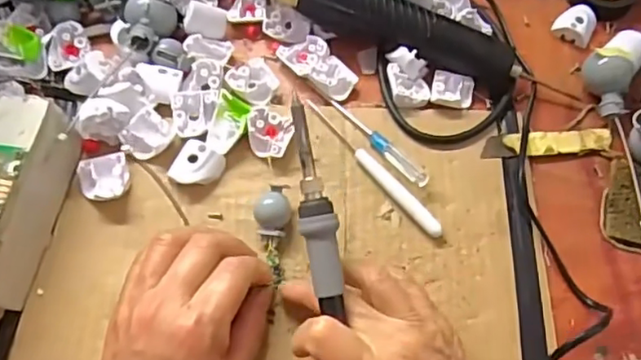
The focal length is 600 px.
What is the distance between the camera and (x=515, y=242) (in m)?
0.41

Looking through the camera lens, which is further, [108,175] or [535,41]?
[535,41]

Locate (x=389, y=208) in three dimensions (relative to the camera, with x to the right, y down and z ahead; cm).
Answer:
(4.8, 2.0, 41.8)

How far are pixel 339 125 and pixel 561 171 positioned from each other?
0.554 ft

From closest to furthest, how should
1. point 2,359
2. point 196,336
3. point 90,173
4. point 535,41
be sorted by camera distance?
point 196,336, point 2,359, point 90,173, point 535,41

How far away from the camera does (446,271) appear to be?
0.40 metres

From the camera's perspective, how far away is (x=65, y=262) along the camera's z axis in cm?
40.4

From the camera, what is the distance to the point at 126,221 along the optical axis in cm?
41.6

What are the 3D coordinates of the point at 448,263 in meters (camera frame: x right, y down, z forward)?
(0.087, 0.056, 0.400)

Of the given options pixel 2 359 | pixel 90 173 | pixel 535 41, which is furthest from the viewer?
pixel 535 41

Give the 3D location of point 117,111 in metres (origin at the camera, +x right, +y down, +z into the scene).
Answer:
(-0.137, -0.047, 0.421)

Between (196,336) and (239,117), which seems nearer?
(196,336)

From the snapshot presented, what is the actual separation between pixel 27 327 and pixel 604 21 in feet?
1.61

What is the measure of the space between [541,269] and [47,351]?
0.32 meters

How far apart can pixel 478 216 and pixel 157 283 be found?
21.4cm

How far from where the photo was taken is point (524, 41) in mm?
490

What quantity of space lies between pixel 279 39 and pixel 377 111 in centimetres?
9.7

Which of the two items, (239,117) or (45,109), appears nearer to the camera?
(45,109)

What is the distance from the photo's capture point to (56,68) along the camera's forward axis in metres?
0.47

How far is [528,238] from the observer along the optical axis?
1.337ft

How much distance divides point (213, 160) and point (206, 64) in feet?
0.26

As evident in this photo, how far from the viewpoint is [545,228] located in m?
0.41

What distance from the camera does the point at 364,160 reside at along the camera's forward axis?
42.7 cm
